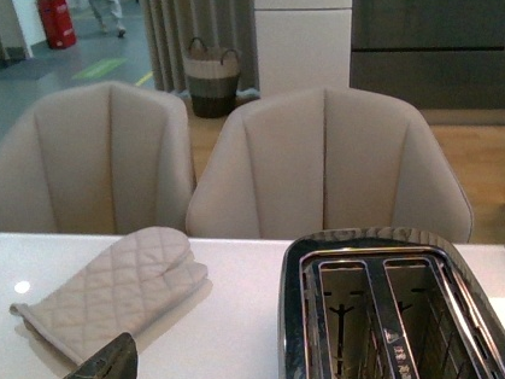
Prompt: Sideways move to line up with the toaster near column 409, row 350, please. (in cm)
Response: right by 6.6 cm

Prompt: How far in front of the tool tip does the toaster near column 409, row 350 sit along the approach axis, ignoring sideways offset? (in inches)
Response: approx. 6.2 in

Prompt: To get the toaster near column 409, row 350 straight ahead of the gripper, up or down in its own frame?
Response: down

